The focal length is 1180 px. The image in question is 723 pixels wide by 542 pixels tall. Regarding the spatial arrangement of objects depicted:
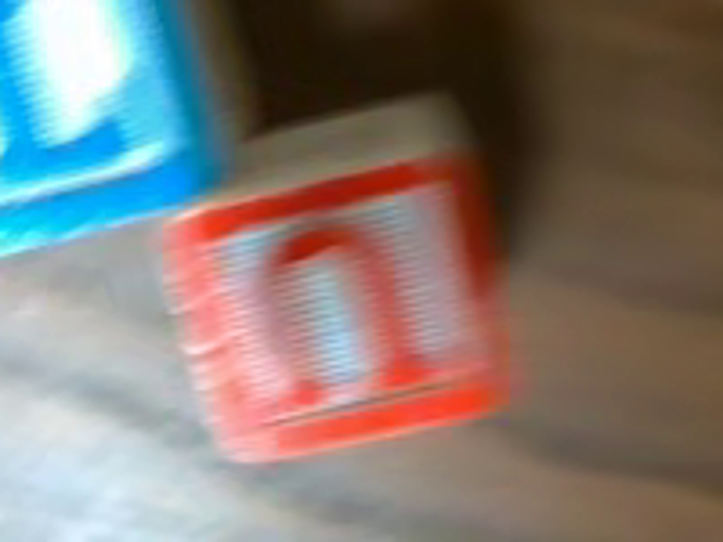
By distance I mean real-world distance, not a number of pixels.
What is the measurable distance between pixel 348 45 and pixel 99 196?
1.57 inches

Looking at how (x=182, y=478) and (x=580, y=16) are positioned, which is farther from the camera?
(x=182, y=478)

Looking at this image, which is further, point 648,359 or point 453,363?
point 648,359

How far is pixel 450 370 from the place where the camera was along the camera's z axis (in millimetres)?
130

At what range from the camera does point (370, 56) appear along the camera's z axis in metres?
0.144

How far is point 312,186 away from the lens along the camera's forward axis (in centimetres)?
12.3

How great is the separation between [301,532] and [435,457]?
2.2 cm

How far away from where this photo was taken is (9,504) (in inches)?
6.51

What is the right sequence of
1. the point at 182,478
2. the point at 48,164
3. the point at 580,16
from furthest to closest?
1. the point at 182,478
2. the point at 580,16
3. the point at 48,164

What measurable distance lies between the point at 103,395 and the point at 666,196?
0.079 m

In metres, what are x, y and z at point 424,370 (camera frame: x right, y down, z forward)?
(0.007, 0.011, 0.130)

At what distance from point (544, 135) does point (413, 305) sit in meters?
0.033

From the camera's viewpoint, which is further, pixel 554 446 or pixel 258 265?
pixel 554 446

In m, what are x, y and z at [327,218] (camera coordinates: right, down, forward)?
(-0.004, -0.006, 0.124)

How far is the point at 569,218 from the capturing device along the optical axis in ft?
0.493

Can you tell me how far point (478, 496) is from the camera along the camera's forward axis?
6.44 inches

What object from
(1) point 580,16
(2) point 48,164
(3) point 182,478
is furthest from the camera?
(3) point 182,478

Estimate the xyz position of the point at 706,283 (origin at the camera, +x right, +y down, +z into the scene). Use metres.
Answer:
(0.045, 0.002, 0.153)

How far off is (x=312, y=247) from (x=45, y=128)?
0.030m

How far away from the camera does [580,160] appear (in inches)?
5.82

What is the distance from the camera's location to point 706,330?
0.155 metres

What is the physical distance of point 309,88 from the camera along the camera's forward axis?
145 millimetres

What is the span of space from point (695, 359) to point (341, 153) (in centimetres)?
6.1
